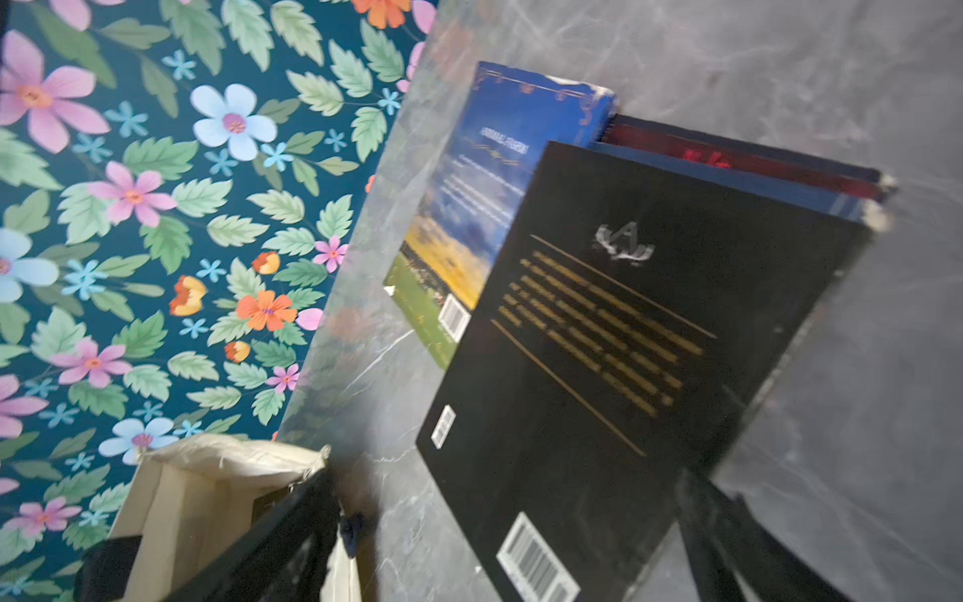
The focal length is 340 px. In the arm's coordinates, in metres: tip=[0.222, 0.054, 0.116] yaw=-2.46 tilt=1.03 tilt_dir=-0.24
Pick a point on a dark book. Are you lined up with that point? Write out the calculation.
Dark book: pixel (660, 279)
Spot straight below the gripper: (623, 457)
Error right in the picture ≈ 0.024 m
Error up in the picture ≈ 0.069 m
Picture right, in the arm's axes = (cos(yaw), sin(yaw)) = (cos(-2.46), sin(-2.46)) = (-0.777, -0.630)
Picture up, in the arm's axes = (-sin(yaw), cos(yaw)) = (0.630, -0.777)
Move = error right * picture right + error up * picture up = 0.024 * (-0.777, -0.630) + 0.069 * (0.630, -0.777) = (0.025, -0.069) m
Target = tip + move = (0.222, 0.054) + (0.025, -0.069) = (0.247, -0.015) m
Length of the move = sqrt(0.025^2 + (-0.069)^2) = 0.073 m
Lined up (within 0.02 m)? 0.073 >= 0.02, so no
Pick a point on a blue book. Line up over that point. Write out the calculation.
Blue book: pixel (526, 109)
Spot straight below the gripper: (623, 457)
Error right in the picture ≈ -0.052 m
Error up in the picture ≈ 0.209 m
Picture right, in the arm's axes = (cos(yaw), sin(yaw)) = (cos(-2.46), sin(-2.46)) = (-0.777, -0.630)
Picture up, in the arm's axes = (-sin(yaw), cos(yaw)) = (0.630, -0.777)
Move = error right * picture right + error up * picture up = -0.052 * (-0.777, -0.630) + 0.209 * (0.630, -0.777) = (0.172, -0.130) m
Target = tip + move = (0.222, 0.054) + (0.172, -0.130) = (0.394, -0.076) m
Length of the move = sqrt(0.172^2 + (-0.130)^2) = 0.216 m
Already lined up (within 0.02 m)? 0.216 >= 0.02, so no
